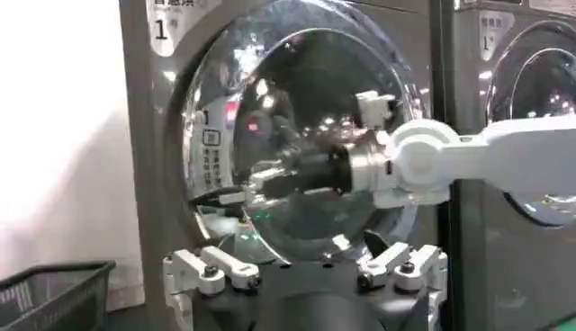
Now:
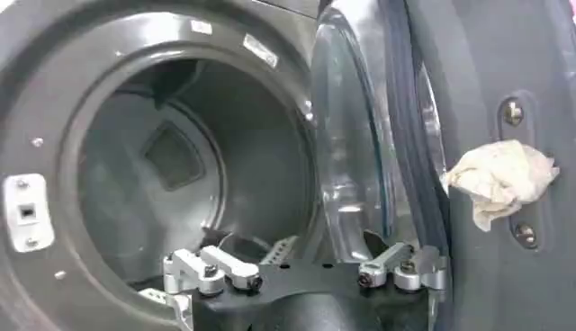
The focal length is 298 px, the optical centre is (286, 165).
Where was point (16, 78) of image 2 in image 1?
[186, 75]
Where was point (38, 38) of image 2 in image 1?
[199, 48]
